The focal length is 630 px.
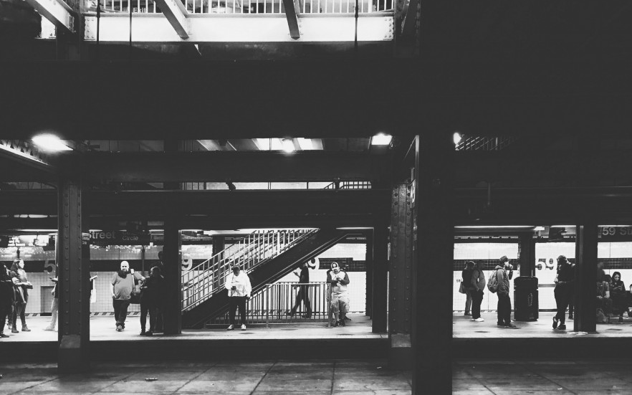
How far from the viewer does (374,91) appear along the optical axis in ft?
22.1

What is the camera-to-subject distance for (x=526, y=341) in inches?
545

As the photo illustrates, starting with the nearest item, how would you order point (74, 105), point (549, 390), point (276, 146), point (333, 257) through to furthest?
point (74, 105) < point (549, 390) < point (276, 146) < point (333, 257)

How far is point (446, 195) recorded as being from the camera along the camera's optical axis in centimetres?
746

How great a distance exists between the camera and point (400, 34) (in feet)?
31.6

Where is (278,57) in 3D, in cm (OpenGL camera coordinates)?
(-64, 238, -1064)

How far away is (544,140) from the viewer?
43.3 ft

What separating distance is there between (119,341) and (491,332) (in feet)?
30.4

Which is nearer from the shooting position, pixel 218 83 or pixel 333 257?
pixel 218 83

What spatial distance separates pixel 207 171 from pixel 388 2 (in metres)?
4.68

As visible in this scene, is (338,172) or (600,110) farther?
(338,172)

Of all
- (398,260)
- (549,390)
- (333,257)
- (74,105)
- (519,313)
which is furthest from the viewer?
(333,257)

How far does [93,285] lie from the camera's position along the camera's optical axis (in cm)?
2173

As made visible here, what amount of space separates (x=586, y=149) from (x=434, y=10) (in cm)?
792

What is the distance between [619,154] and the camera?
12407mm

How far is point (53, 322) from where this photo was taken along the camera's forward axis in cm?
1650

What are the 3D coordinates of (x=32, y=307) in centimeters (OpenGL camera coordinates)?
(-1126, -436, -2429)

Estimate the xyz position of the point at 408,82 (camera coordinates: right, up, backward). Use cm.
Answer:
(98, 122, -678)

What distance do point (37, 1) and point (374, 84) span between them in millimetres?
4721

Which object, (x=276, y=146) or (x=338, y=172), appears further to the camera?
(x=276, y=146)

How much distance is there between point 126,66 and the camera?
6.48 meters

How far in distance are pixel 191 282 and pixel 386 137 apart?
34.0 ft

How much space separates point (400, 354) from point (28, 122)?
321 inches
